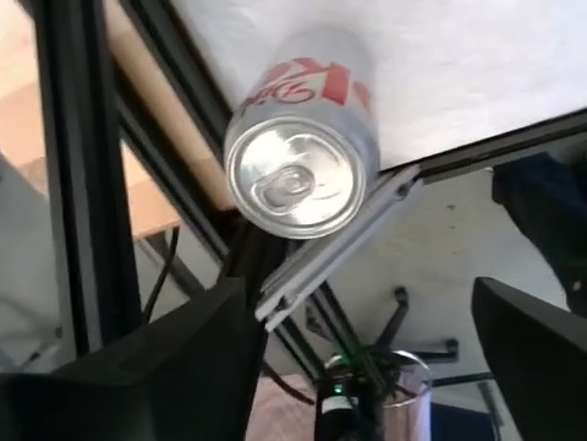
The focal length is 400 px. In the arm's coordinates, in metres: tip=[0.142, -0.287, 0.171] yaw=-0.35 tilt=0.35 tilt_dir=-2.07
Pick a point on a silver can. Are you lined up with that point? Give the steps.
Silver can: pixel (302, 151)
Going straight down, the gripper lands at: (352, 169)
Error right in the picture ≈ -0.019 m
Error up in the picture ≈ 0.007 m
Picture right, in the arm's axes = (cos(yaw), sin(yaw)) = (cos(-0.35), sin(-0.35)) = (0.939, -0.343)
Picture up, in the arm's axes = (-sin(yaw), cos(yaw)) = (0.343, 0.939)
Move = error right * picture right + error up * picture up = -0.019 * (0.939, -0.343) + 0.007 * (0.343, 0.939) = (-0.015, 0.013) m
Target = tip + move = (0.142, -0.287) + (-0.015, 0.013) = (0.127, -0.274) m
Distance to move = sqrt((-0.015)^2 + 0.013^2) = 0.01985 m
Lined up (within 0.02 m)? 0.01985 < 0.02, so yes
